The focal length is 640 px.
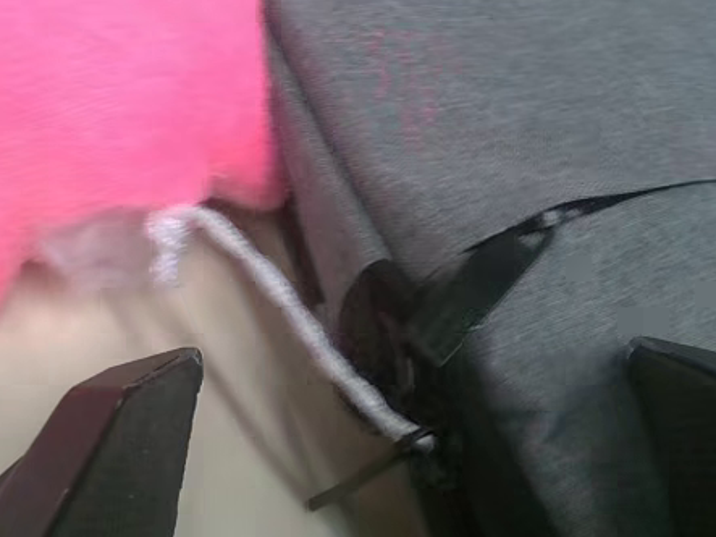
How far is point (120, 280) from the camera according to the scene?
0.400 ft

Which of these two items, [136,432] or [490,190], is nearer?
[136,432]

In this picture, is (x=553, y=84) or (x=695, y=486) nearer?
(x=695, y=486)

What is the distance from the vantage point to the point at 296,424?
0.122 m

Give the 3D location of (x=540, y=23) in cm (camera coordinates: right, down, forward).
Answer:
(4.1, -5.5, 14.6)

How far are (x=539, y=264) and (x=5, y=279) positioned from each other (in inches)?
3.52

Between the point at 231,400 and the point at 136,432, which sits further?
the point at 231,400

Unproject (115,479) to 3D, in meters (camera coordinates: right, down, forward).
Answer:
(-0.026, 0.023, 0.067)

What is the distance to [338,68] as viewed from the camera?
0.386ft

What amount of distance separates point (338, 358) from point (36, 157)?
6.0 cm

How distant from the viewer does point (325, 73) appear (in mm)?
116

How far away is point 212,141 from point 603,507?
0.084 m

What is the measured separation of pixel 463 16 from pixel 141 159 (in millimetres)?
74

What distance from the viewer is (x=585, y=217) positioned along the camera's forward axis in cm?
11.0

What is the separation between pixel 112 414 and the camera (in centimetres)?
6.9

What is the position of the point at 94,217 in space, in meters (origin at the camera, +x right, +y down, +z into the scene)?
(-0.046, -0.009, 0.112)

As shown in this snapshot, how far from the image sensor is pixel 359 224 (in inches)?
4.04

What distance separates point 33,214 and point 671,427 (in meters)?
0.104

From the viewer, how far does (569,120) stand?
0.417 feet

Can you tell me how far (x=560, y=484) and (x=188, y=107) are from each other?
87 mm

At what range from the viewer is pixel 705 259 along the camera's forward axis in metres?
0.116
